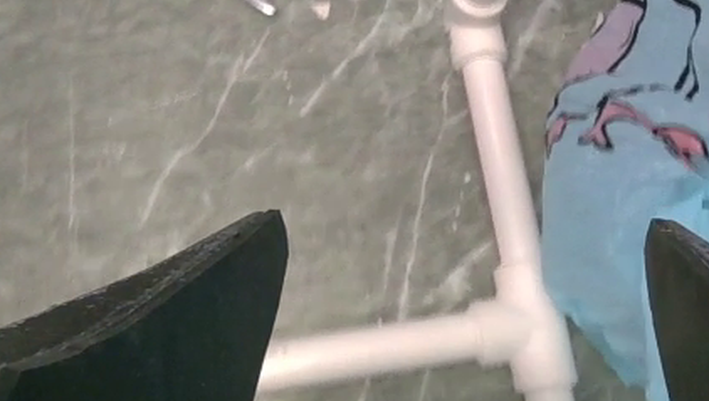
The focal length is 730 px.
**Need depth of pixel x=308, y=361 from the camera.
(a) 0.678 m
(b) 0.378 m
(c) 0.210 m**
b

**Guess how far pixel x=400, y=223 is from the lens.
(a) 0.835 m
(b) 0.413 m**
b

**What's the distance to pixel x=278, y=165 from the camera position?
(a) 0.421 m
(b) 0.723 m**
a

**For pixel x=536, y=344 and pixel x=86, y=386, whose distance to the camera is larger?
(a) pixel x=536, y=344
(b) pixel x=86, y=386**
a

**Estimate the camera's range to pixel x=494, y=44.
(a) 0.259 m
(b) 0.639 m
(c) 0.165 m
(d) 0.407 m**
d

